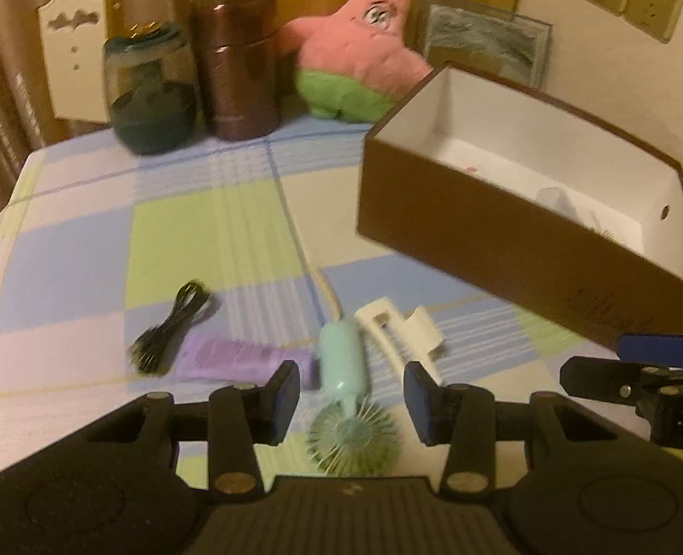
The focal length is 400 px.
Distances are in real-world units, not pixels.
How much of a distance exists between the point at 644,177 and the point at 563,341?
27.0 centimetres

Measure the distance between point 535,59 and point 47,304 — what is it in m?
0.739

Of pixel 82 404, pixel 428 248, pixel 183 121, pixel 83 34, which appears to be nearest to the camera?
pixel 82 404

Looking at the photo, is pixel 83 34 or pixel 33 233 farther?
pixel 83 34

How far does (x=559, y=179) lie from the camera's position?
47.5 cm

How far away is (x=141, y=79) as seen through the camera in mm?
399

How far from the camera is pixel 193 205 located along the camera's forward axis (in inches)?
16.44

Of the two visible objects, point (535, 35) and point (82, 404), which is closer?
point (82, 404)

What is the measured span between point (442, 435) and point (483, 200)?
23.3cm

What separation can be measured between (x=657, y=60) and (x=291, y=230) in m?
0.526

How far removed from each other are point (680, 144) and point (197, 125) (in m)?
0.665

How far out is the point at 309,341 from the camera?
1.074ft

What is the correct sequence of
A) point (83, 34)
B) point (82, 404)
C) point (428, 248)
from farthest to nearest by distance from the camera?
point (83, 34)
point (428, 248)
point (82, 404)

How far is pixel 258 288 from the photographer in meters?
0.357

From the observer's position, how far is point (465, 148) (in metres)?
0.509

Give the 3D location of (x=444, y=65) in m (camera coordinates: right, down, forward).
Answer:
(0.128, -0.267, 0.437)

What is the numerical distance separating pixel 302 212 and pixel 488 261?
199mm

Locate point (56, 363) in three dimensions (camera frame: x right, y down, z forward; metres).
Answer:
(-0.259, 0.078, 0.287)

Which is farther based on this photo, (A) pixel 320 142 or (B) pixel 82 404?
(A) pixel 320 142

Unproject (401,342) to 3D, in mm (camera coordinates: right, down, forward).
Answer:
(48, 52, 314)

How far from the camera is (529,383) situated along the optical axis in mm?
307

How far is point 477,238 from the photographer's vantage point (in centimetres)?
32.2

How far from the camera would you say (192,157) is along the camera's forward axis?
470mm
